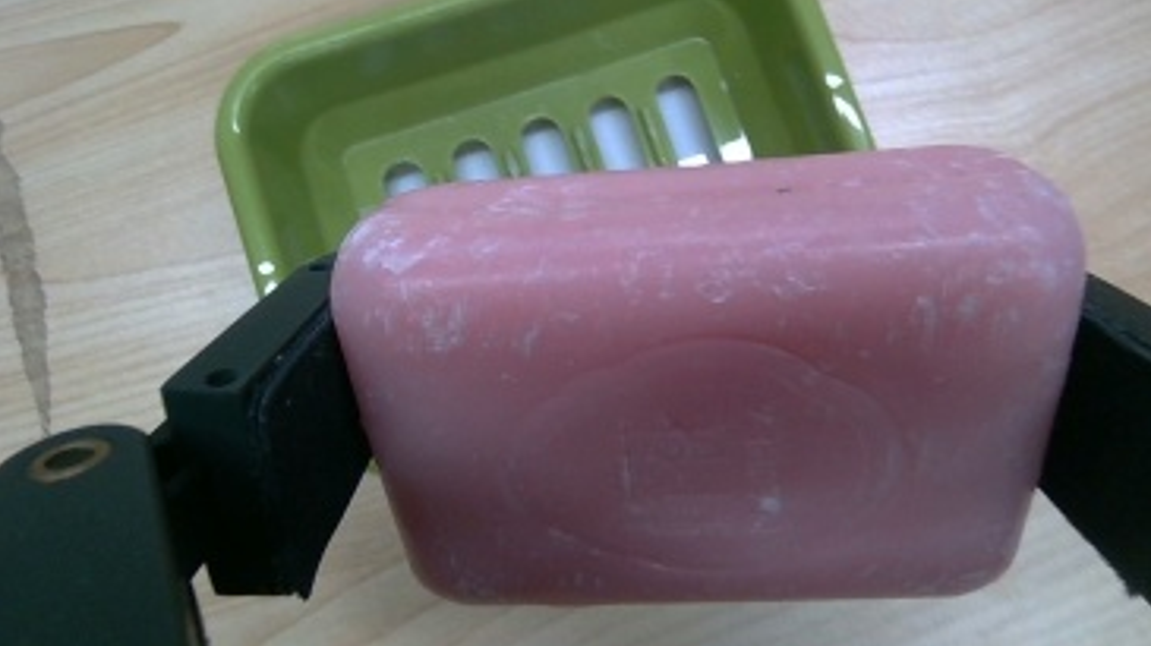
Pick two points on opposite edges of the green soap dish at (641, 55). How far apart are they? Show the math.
Real size: about 12.6 cm
Edges: (221, 165), (822, 21)
Apparent size = sqrt((822 - 221)^2 + (165 - 21)^2) = 618 px
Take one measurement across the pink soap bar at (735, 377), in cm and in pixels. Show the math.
Real size: about 7.6 cm
Edges: (357, 389), (1063, 367)
Apparent size = sqrt((1063 - 357)^2 + (389 - 367)^2) = 706 px
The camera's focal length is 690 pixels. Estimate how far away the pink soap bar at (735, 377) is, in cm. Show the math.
Distance = focal length * real size / apparent size = 690 * 7.6 / 706 = 7.4 cm
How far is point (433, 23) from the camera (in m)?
0.14
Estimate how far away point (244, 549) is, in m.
0.07
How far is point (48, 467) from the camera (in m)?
0.06
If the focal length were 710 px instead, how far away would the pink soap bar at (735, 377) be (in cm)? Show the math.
Distance = focal length * real size / apparent size = 710 * 7.6 / 706 = 7.6 cm
